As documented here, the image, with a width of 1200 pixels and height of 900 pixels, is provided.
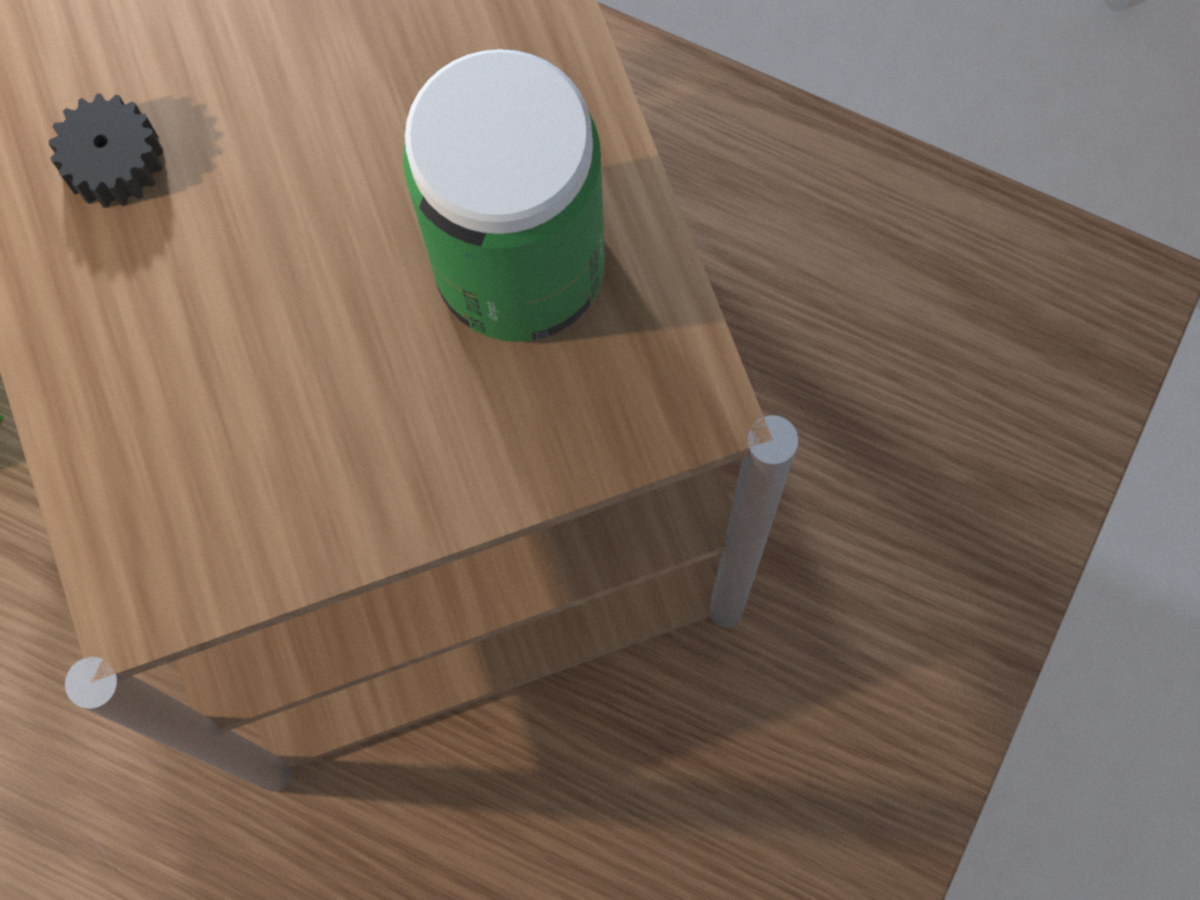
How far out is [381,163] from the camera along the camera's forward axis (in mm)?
815

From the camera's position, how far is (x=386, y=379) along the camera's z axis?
79.0 centimetres

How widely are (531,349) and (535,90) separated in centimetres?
14.5

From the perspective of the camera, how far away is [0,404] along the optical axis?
3.983ft

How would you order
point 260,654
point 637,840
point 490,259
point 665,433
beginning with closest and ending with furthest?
1. point 490,259
2. point 665,433
3. point 260,654
4. point 637,840

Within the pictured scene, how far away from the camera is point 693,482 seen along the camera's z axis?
97.8 centimetres

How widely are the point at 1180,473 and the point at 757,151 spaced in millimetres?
988

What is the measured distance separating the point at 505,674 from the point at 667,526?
0.732ft

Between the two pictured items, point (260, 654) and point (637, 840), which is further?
point (637, 840)

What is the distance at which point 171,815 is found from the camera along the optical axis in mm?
1145

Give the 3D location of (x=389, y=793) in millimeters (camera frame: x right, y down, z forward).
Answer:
(-128, 209, 1146)

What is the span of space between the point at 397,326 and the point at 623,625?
407mm

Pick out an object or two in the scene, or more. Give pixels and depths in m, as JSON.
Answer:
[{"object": "jar", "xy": [507, 193], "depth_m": 0.666}]

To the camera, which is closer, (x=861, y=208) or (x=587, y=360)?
(x=587, y=360)

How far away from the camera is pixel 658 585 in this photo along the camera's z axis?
3.813 ft

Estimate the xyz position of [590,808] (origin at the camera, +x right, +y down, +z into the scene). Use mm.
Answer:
(-6, 217, 1142)

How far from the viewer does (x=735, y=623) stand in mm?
1164

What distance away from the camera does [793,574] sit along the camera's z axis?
46.33 inches
